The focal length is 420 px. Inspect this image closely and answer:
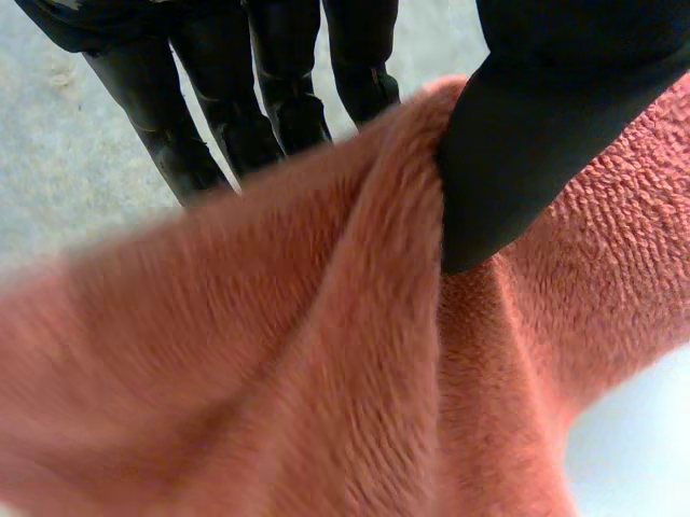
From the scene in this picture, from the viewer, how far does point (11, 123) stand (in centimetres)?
48.7

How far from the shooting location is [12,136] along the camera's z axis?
49.1 centimetres
